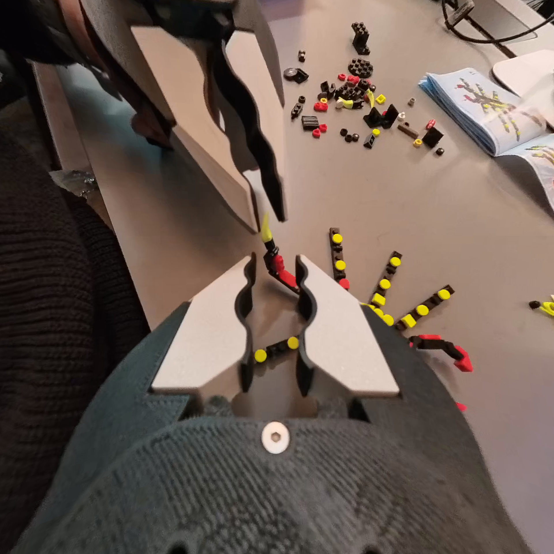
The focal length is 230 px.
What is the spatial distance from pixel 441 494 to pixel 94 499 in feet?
0.206

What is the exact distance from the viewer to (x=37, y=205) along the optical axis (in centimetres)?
14.6

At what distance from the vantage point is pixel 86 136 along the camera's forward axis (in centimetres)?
20.8

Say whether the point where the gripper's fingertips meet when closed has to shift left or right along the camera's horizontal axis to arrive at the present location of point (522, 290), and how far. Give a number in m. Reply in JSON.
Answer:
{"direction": "right", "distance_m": 0.222}

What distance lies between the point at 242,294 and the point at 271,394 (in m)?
0.092

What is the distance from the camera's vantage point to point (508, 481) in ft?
0.510

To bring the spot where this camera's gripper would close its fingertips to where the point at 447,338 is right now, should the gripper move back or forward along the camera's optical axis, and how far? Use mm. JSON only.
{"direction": "forward", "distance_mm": 33}

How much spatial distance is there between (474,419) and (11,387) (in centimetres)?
28.2

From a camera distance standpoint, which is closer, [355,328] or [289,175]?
[355,328]

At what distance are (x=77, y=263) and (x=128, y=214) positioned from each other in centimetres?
6.2

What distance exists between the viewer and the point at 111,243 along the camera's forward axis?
0.611ft

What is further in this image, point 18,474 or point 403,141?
point 403,141

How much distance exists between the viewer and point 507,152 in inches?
10.29

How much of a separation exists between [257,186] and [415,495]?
0.699 ft

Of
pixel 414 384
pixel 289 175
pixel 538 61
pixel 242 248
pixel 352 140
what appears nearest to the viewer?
pixel 414 384

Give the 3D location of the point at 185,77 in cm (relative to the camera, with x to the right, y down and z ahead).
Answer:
(-4.4, -9.5, 11.1)

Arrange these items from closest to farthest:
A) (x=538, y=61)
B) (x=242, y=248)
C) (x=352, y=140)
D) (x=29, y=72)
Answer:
(x=242, y=248) → (x=352, y=140) → (x=538, y=61) → (x=29, y=72)

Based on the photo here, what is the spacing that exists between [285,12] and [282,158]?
343mm

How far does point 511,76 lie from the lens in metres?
0.327

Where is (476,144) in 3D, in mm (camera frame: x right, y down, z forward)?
(235, -156, 273)

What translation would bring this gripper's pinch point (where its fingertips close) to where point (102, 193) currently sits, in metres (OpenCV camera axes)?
(-0.144, -0.054, 0.039)

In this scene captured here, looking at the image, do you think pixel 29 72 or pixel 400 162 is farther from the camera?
pixel 29 72

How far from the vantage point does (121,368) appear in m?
0.068

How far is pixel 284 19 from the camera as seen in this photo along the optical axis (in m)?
0.312

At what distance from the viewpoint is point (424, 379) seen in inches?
2.59

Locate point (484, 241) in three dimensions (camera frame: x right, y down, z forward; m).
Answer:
(0.201, -0.035, 0.225)

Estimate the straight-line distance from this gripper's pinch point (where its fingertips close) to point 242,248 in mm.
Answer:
49
